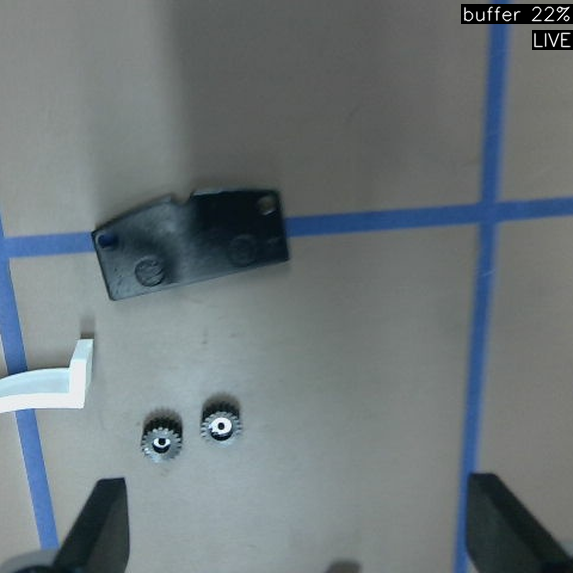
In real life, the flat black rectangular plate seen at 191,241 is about 9 cm long.
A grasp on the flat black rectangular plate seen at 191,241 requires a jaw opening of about 4 cm.
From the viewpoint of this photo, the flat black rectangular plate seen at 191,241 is 26 cm away.
